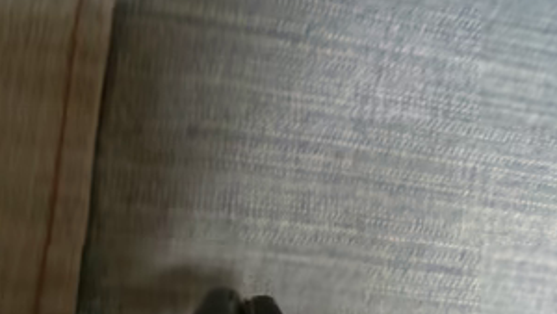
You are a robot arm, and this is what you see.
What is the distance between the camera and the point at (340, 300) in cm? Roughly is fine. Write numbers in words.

thirteen centimetres

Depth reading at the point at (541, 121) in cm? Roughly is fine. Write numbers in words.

thirteen centimetres

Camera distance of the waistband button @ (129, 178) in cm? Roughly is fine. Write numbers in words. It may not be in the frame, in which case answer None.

None

